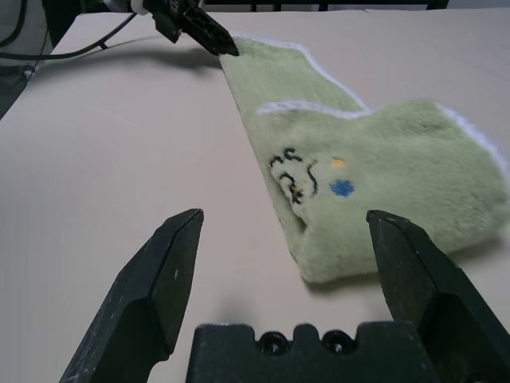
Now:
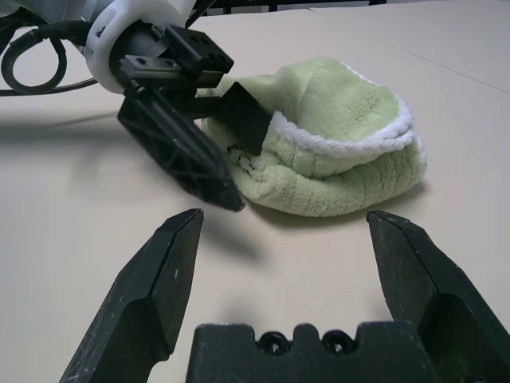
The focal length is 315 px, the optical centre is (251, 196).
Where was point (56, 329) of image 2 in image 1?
[98, 244]
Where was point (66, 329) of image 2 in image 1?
[106, 246]
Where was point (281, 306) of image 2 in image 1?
[283, 256]
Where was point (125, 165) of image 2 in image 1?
[166, 132]
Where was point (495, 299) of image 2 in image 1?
[481, 280]
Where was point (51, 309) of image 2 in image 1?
[95, 230]
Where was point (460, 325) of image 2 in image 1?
on the gripper
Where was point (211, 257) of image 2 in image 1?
[229, 211]
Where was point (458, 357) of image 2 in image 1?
on the gripper
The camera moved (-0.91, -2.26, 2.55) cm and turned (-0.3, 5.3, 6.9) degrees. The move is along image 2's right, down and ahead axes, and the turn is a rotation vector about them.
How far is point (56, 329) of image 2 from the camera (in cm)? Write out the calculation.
Match in image 1: (98, 244)
Lens distortion: small
With the camera's turn undone = (98, 244) rotated by (0.3, -5.3, -6.9) degrees = (68, 265)
Parallax in y = 265 - 329 = -64 px
Pixels from centre = 265 - 196 = 69 px
Depth = (focal length * move down - pixels from centre * move ahead) / parallax = (315 * (-2.26) - 69 * 2.55) / (-64) = (-711.9 - 175.95) / (-64) = -887.85 / (-64) = 13.9 cm
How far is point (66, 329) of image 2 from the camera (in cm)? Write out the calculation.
Match in image 1: (106, 246)
Lens distortion: small
With the camera's turn undone = (106, 246) rotated by (0.3, -5.3, -6.9) degrees = (77, 266)
Parallax in y = 266 - 329 = -63 px
Pixels from centre = 266 - 196 = 70 px
Depth = (focal length * move down - pixels from centre * move ahead) / parallax = (315 * (-2.26) - 70 * 2.55) / (-63) = (-711.9 - 178.5) / (-63) = -890.4 / (-63) = 14.1 cm
